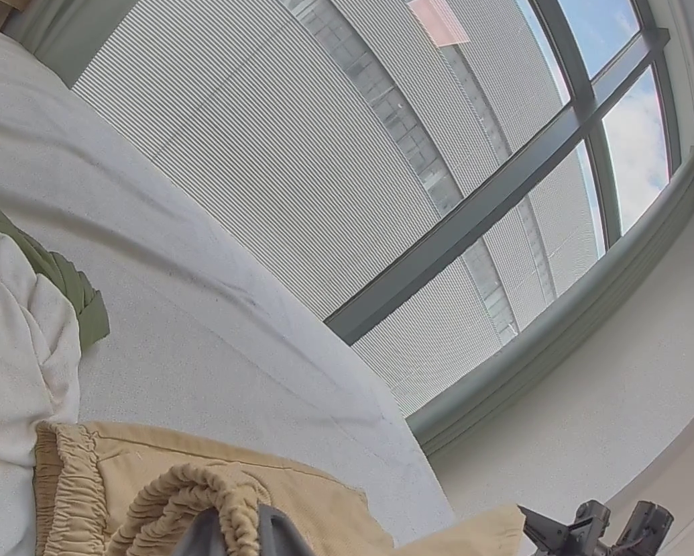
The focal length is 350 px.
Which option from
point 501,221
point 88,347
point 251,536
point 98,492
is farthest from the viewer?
point 501,221

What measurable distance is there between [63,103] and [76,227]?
525mm

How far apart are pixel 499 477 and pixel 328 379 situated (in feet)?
4.972

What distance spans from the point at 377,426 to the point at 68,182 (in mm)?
865

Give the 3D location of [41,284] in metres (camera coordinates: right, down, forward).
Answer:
(-0.195, -0.002, 0.168)

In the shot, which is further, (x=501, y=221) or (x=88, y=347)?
(x=501, y=221)

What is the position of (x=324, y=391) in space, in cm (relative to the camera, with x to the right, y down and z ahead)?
(-3.8, 22.7, 68.3)

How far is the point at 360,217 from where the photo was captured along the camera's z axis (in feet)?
4.504

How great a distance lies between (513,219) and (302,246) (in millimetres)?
952

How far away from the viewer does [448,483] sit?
177.2cm

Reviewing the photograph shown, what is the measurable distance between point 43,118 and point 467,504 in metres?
2.255

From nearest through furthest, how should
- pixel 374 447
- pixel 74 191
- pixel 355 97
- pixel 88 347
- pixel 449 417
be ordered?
pixel 88 347, pixel 74 191, pixel 374 447, pixel 355 97, pixel 449 417

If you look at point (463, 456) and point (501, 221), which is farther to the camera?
point (463, 456)

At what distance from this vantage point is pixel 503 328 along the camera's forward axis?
1.824m

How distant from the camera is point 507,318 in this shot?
180.7cm

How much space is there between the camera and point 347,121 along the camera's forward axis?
47.19 inches

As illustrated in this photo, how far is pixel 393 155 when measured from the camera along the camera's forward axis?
132.1 cm

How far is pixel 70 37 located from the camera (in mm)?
651

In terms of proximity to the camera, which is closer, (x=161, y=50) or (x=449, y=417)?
(x=161, y=50)

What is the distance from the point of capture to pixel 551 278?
1819 mm

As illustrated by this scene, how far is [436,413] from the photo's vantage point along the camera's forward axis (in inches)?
68.46

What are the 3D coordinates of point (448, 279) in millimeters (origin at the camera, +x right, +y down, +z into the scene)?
(439, 2, 1552)

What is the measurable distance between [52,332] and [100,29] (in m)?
1.012
